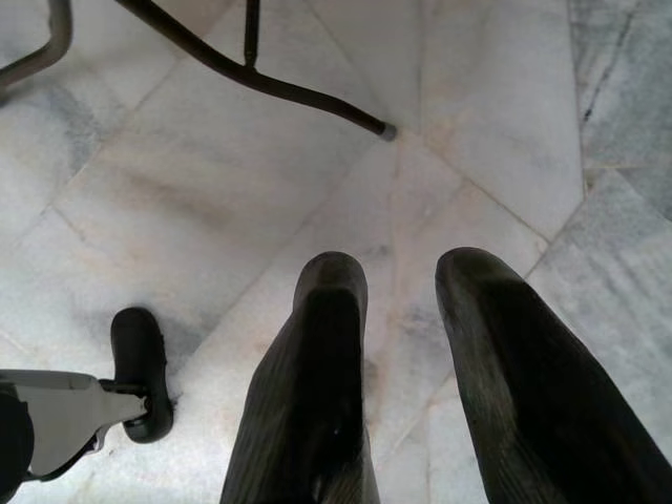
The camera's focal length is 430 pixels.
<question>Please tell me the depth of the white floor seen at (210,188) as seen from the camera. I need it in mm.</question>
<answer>approx. 648 mm</answer>
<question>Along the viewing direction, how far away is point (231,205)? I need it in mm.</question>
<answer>approx. 647 mm</answer>
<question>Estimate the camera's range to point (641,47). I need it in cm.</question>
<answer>approx. 69.1 cm</answer>
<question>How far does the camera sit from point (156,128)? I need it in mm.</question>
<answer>approx. 654 mm</answer>
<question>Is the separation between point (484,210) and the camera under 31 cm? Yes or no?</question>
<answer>no</answer>
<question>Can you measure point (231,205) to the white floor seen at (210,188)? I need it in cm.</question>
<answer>approx. 4.2 cm</answer>
